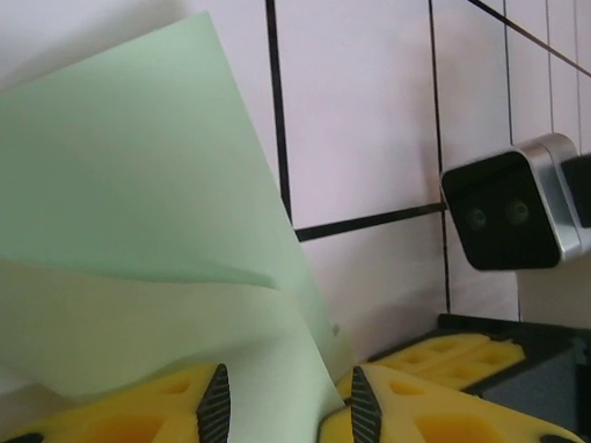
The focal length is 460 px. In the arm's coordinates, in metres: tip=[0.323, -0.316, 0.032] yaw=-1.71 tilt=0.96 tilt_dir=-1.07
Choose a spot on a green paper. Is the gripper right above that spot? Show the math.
Green paper: pixel (109, 332)
Spot straight below the gripper: (230, 369)
Gap right in the picture ≈ -0.027 m
Gap up in the picture ≈ 0.011 m
Picture right, in the arm's axes = (cos(yaw), sin(yaw)) = (cos(-1.71), sin(-1.71)) = (-0.139, -0.990)
Picture up, in the arm's axes = (-sin(yaw), cos(yaw)) = (0.990, -0.139)
Move = gap right × picture right + gap up × picture up = -0.027 × (-0.139, -0.990) + 0.011 × (0.990, -0.139) = (0.015, 0.025) m
New position = tip + move = (0.323, -0.316) + (0.015, 0.025) = (0.338, -0.291) m
Distance to move = √(0.015² + 0.025²) = 0.029 m
Lined up (within 0.02 m)? 0.029 ≥ 0.02, so no
